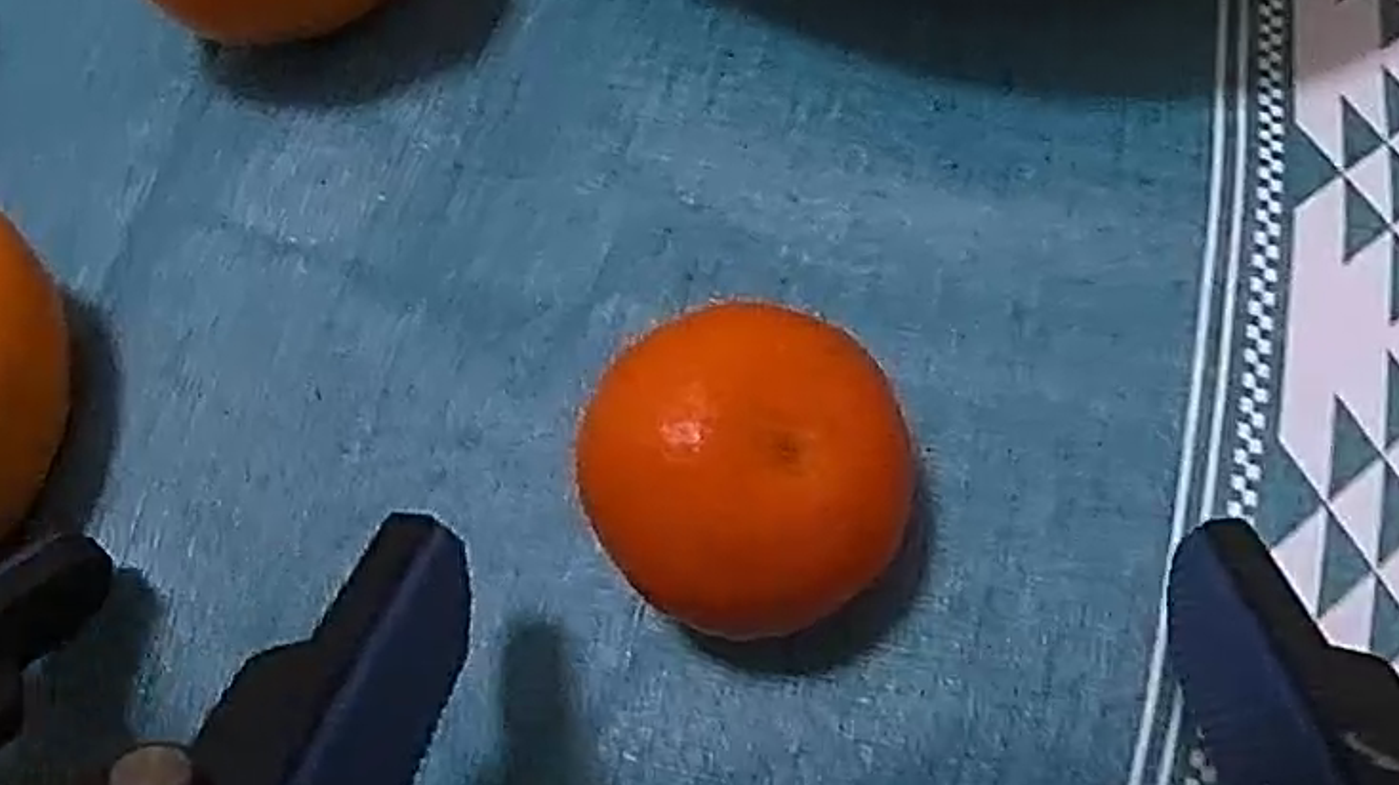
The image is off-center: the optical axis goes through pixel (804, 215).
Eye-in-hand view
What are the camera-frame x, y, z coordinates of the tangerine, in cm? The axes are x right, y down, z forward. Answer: (-0.6, 2.3, 11.6)
